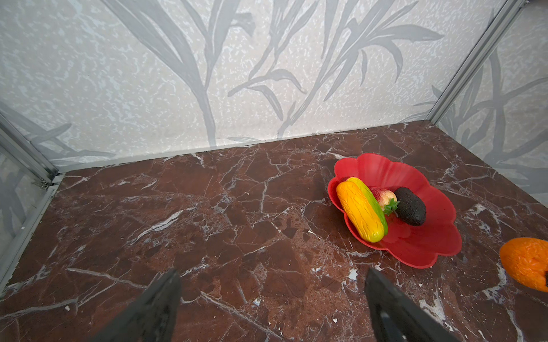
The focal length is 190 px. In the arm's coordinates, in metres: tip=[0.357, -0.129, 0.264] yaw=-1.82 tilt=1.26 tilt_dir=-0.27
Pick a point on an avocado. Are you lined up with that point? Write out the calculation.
Avocado: at (411, 208)
Where the gripper would land if lowered straight down: below the image
Offset right in the image ≈ 0.293 m
Offset up in the image ≈ 0.190 m
Image right, in the arm's axes = (cos(yaw), sin(yaw)) = (cos(-1.82), sin(-1.82)) = (-0.247, -0.969)
Image up, in the arm's axes = (-sin(yaw), cos(yaw)) = (0.969, -0.247)
Move = offset right * image right + offset up * image up = 0.293 * (-0.247, -0.969) + 0.190 * (0.969, -0.247) = (0.112, -0.331) m
Target = tip + move = (0.357, -0.129) + (0.112, -0.331) = (0.469, -0.460) m
Distance to move = sqrt(0.112^2 + (-0.331)^2) = 0.349 m
Lined up (within 0.02 m)? 0.349 >= 0.02, so no
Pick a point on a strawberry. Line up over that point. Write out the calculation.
Strawberry: at (385, 196)
Where the gripper would land if lowered straight down: below the image
Offset right in the image ≈ 0.250 m
Offset up in the image ≈ 0.216 m
Image right, in the arm's axes = (cos(yaw), sin(yaw)) = (cos(-1.82), sin(-1.82)) = (-0.247, -0.969)
Image up, in the arm's axes = (-sin(yaw), cos(yaw)) = (0.969, -0.247)
Move = offset right * image right + offset up * image up = 0.250 * (-0.247, -0.969) + 0.216 * (0.969, -0.247) = (0.148, -0.296) m
Target = tip + move = (0.357, -0.129) + (0.148, -0.296) = (0.505, -0.425) m
Distance to move = sqrt(0.148^2 + (-0.296)^2) = 0.331 m
Already lined up (within 0.02 m)? 0.331 >= 0.02, so no
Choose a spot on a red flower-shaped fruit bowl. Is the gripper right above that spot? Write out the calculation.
Red flower-shaped fruit bowl: at (415, 245)
Where the gripper would land if lowered straight down: below the image
Offset right in the image ≈ 0.294 m
Offset up in the image ≈ 0.136 m
Image right, in the arm's axes = (cos(yaw), sin(yaw)) = (cos(-1.82), sin(-1.82)) = (-0.247, -0.969)
Image up, in the arm's axes = (-sin(yaw), cos(yaw)) = (0.969, -0.247)
Move = offset right * image right + offset up * image up = 0.294 * (-0.247, -0.969) + 0.136 * (0.969, -0.247) = (0.059, -0.318) m
Target = tip + move = (0.357, -0.129) + (0.059, -0.318) = (0.416, -0.447) m
Distance to move = sqrt(0.059^2 + (-0.318)^2) = 0.323 m
Lined up (within 0.02 m)? 0.323 >= 0.02, so no
